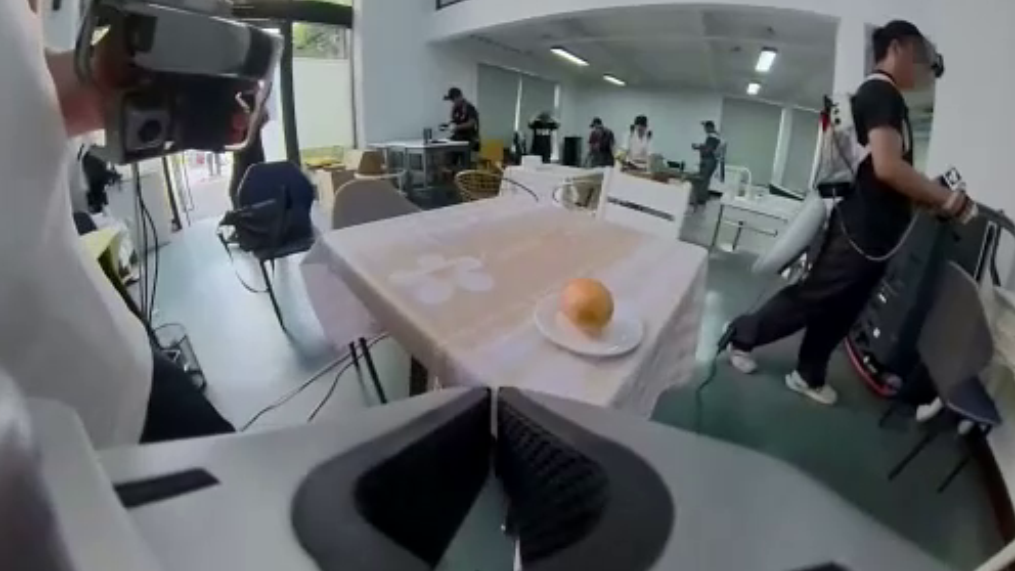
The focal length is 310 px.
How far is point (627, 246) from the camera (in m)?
0.726
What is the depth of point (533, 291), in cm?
51.0
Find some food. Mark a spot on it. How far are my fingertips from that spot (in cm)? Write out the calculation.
Where the fingertips would meet: at (484, 386), depth ~ 10.7 cm
Food: at (588, 303), depth ~ 37.9 cm
Ahead = object depth - fingertip depth = 37.9 - 10.7 = 27.2 cm
Right of the fingertips ~ 11.5 cm
Down from the fingertips ~ 2.6 cm
Distance = sqrt(ahead**2 + right**2 + down**2) = sqrt(27.2**2 + 11.5**2 + 2.6**2) = 29.6 cm
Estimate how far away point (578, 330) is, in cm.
39.7
